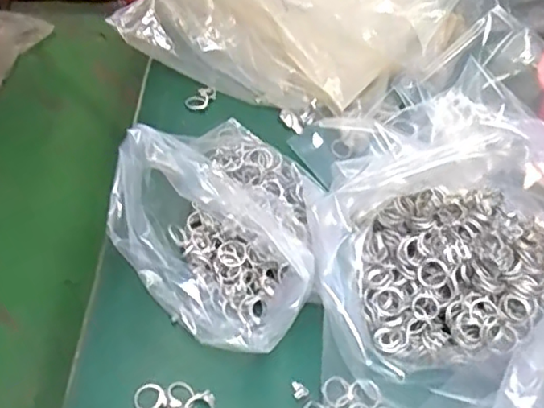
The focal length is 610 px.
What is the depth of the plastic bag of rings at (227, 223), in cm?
45.3
